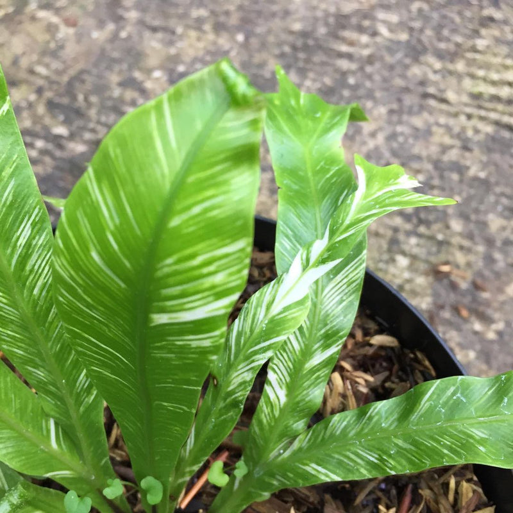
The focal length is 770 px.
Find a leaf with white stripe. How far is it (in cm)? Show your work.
Pixel: (163, 256)
Edges: (137, 477), (198, 73)
Apparent span = sqrt((198 - 137)^2 + (477 - 73)^2) = 409 px
Actual span ≈ 14.0 cm
Distance from the camera = focal length * actual span / apparent span = 770 * 14.0 / 409 = 26.4 cm
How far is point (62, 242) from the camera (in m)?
0.275
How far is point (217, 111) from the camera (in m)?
0.240
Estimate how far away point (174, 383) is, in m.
0.325
